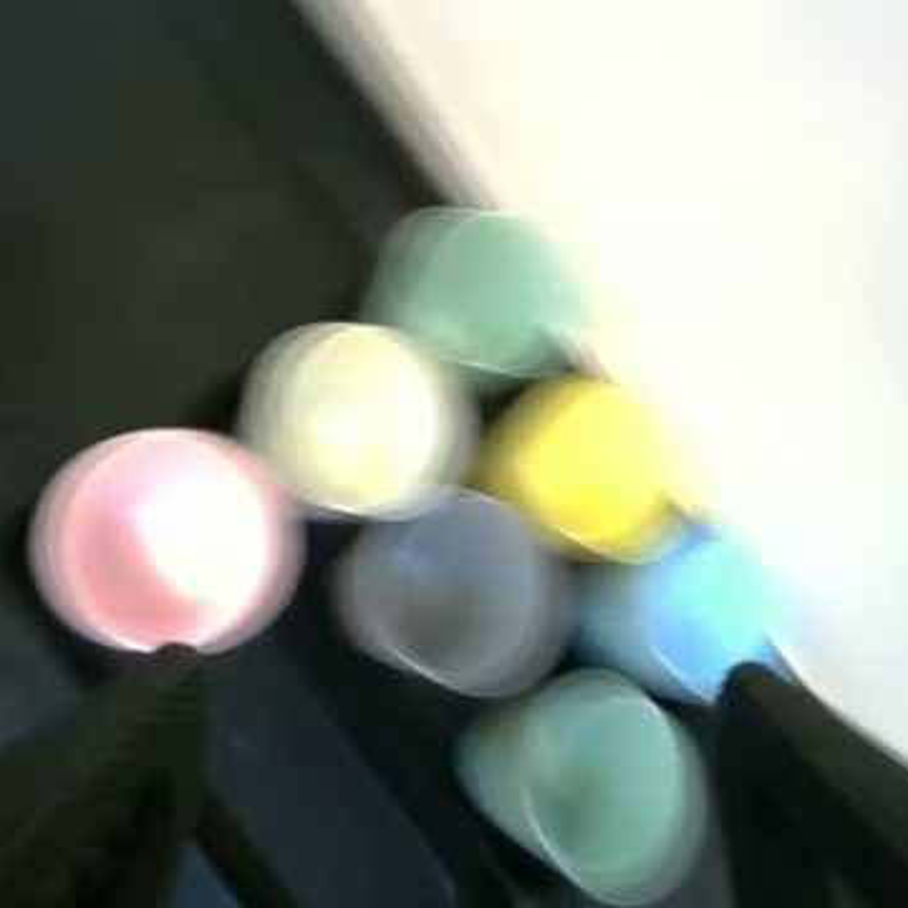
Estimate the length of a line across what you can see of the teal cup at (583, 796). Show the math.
True size ≈ 7.8 cm
Edges: (534, 854), (659, 708)
Apparent size = √((659 - 534)² + (854 - 708)²) = 192 px
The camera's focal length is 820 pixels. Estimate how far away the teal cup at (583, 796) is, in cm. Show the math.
Distance from the camera = focal length × true size / apparent size = 820 × 7.8 / 192 = 33.3 cm
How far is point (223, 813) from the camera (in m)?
0.340
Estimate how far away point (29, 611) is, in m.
0.336
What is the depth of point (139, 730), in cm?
8.9
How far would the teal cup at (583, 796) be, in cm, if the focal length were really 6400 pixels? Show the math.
Distance from the camera = focal length × true size / apparent size = 6400 × 7.8 / 192 = 260.0 cm
